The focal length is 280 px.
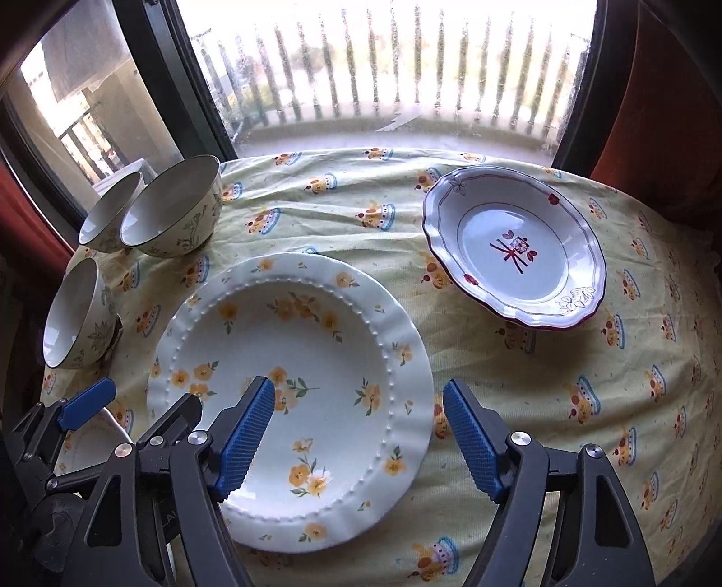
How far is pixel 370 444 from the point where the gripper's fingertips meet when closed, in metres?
0.043

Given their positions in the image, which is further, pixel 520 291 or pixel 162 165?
pixel 162 165

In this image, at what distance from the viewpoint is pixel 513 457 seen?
67mm

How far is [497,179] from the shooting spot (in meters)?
0.230

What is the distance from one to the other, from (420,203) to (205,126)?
47.3 cm

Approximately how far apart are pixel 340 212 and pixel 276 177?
0.108m

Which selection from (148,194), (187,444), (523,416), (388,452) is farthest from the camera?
(148,194)

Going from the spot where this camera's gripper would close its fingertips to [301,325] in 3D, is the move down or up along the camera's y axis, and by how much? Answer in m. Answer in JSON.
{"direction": "up", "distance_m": 0.025}

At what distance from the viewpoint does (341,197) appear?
0.266 meters

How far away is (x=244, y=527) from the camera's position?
0.119 meters

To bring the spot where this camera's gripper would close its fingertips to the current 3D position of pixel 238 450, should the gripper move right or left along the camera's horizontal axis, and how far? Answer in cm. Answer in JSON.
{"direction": "left", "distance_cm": 4.0}

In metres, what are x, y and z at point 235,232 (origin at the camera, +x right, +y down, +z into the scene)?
(-0.128, -0.080, 0.262)

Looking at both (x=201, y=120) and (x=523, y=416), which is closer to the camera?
(x=523, y=416)

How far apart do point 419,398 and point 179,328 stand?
6.96 inches

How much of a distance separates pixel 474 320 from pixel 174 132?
602 millimetres

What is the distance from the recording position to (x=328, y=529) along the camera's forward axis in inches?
4.63

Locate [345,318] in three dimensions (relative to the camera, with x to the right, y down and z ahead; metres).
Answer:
(-0.009, 0.006, 0.182)

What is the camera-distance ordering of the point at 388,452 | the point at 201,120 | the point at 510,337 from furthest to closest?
the point at 201,120, the point at 510,337, the point at 388,452

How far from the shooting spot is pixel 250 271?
19.5 cm

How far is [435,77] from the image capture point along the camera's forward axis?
3.934 ft

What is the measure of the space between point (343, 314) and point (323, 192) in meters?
0.156

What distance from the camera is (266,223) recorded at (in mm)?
262

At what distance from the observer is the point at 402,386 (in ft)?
0.497

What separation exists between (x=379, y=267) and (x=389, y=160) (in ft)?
0.501

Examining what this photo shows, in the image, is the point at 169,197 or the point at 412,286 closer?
the point at 412,286

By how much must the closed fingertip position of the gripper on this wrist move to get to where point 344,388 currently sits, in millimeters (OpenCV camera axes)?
(-10, 15, 47)

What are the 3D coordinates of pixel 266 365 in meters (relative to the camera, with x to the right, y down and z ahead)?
(-0.067, 0.040, 0.191)
